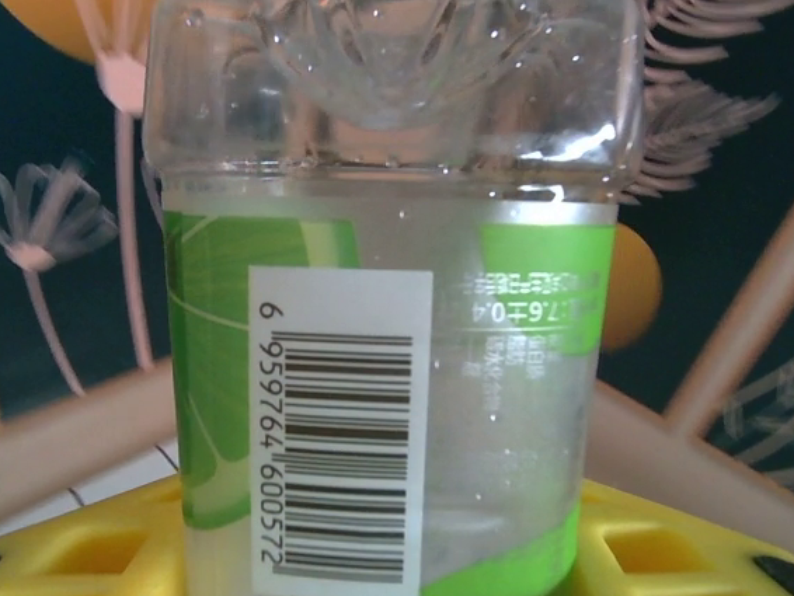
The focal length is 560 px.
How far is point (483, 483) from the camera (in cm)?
6.0
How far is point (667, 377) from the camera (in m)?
0.680
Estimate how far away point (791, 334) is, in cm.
58.0
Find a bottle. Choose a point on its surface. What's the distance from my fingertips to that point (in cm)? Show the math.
Where the fingertips would meet: pixel (368, 496), depth: about 9.4 cm
Bottle: pixel (393, 150), depth: about 5.8 cm
Forward = object depth - fingertip depth = 5.8 - 9.4 = -3.6 cm
Right of the fingertips: about 0.2 cm
Down from the fingertips: about -4.9 cm
Straight-line distance = sqrt(forward^2 + right^2 + down^2) = sqrt((-3.6)^2 + 0.2^2 + (-4.9)^2) = 6.1 cm
